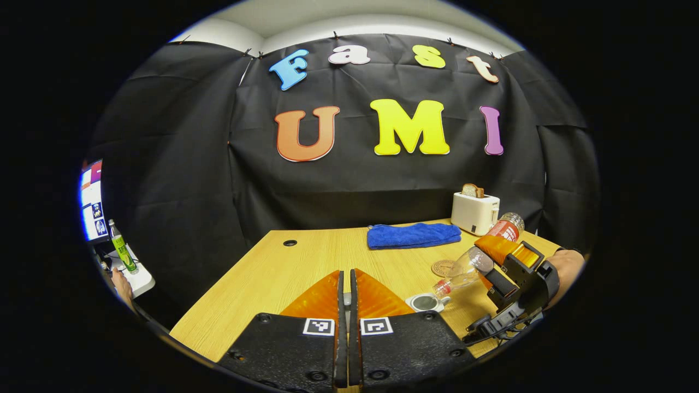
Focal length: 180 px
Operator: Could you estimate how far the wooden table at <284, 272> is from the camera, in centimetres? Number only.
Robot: 39.5
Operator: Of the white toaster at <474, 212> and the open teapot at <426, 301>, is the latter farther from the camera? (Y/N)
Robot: N.
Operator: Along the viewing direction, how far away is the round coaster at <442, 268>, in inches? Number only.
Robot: 14.6
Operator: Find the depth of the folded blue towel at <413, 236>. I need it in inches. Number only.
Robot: 21.0
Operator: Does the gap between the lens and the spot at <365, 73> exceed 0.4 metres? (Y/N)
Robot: Y.
